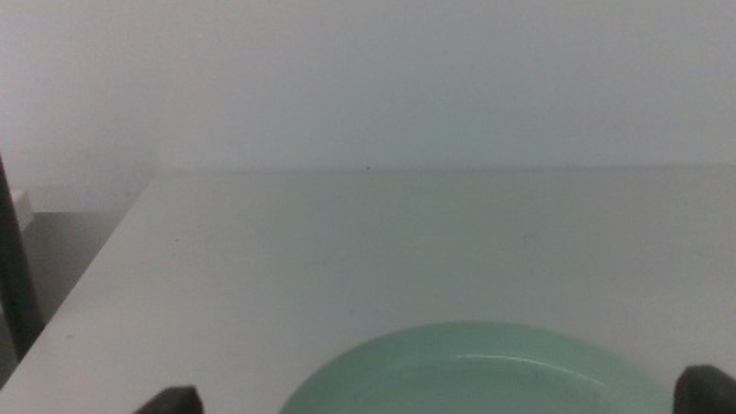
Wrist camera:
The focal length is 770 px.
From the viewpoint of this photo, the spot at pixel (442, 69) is 615 mm away.
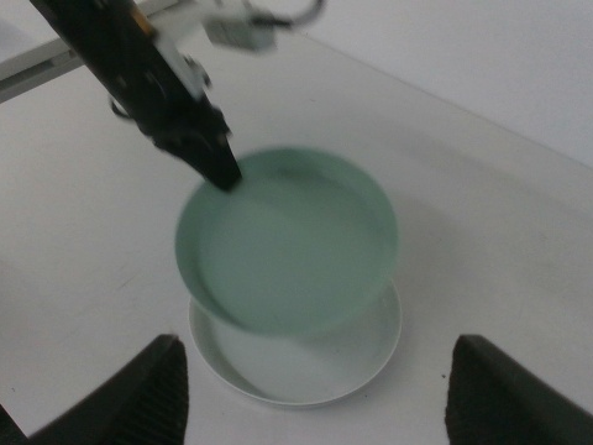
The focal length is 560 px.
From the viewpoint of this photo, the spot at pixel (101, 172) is 631 mm away.
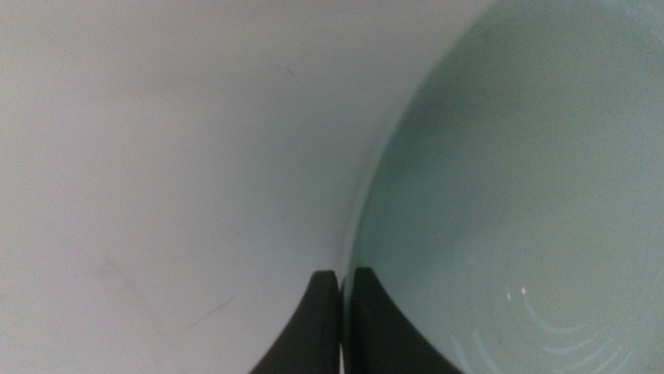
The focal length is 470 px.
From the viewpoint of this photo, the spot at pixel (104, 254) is 172 mm away.
